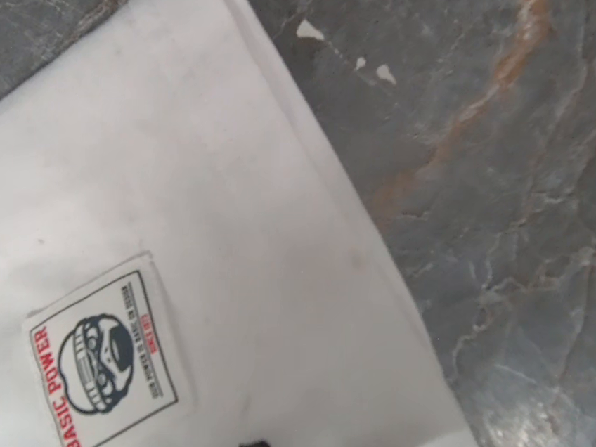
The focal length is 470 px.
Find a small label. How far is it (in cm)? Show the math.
Position in the image: (102, 341)
Opposite edges: (41, 380), (169, 339)
Apparent span = sqrt((169 - 41)**2 + (380 - 339)**2) = 134 px
Actual span ~ 3.6 cm
Distance = focal length * actual span / apparent span = 470 * 3.6 / 134 = 12.6 cm
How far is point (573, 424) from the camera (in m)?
0.124
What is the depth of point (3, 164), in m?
0.142
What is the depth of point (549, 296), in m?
0.125
